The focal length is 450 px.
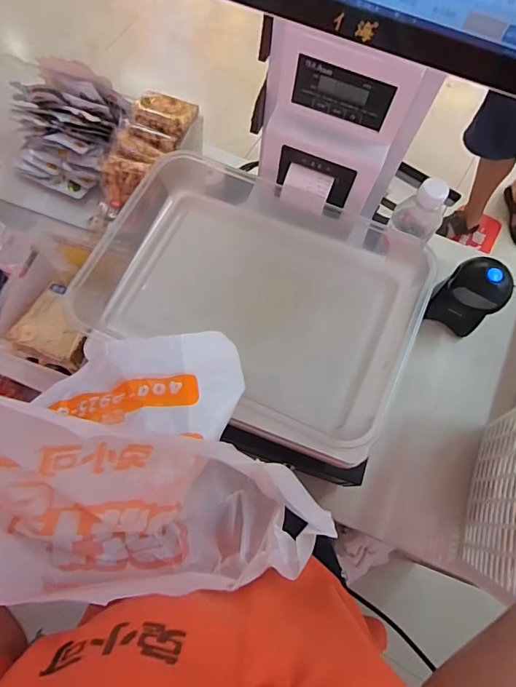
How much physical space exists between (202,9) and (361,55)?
1585 millimetres

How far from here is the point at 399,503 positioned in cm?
67.0

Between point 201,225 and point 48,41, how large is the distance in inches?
74.06

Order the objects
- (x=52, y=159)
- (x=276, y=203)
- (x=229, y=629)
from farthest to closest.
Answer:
(x=52, y=159)
(x=276, y=203)
(x=229, y=629)

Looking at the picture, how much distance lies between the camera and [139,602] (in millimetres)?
294

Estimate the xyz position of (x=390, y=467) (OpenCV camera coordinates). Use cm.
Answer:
(20.1, 18.9, 68.3)

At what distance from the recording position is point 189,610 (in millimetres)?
298

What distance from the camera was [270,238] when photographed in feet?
1.770

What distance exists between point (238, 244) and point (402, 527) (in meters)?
0.475

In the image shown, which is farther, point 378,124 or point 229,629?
point 378,124

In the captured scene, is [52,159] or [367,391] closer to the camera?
[367,391]

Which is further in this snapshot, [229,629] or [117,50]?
[117,50]

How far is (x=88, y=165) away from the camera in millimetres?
751

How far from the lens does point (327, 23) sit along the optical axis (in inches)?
14.80

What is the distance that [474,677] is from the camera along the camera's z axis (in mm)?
375

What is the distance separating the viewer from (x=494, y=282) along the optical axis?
635 millimetres

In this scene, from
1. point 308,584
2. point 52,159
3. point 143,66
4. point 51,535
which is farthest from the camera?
point 143,66

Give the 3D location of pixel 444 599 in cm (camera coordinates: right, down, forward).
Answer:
(52.7, 72.5, 127.3)

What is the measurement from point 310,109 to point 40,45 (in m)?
1.942

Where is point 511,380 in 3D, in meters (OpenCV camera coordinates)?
(0.408, 0.059, 0.725)

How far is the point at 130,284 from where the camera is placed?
540 mm

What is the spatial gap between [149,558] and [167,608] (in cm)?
11.8

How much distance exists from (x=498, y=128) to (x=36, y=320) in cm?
128.9
